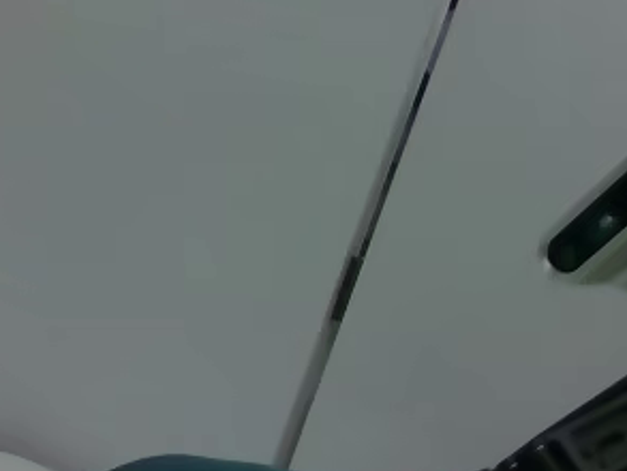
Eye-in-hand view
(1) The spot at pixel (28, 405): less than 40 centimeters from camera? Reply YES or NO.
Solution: NO.
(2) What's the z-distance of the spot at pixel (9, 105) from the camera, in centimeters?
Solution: 85.8 centimeters.
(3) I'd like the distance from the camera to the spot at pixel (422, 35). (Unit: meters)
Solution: 0.782 meters.
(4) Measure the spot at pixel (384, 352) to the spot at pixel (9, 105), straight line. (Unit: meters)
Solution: 0.299 meters.
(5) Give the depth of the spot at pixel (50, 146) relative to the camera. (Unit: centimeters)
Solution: 85.0 centimeters.
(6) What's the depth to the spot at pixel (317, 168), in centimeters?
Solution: 80.0 centimeters.
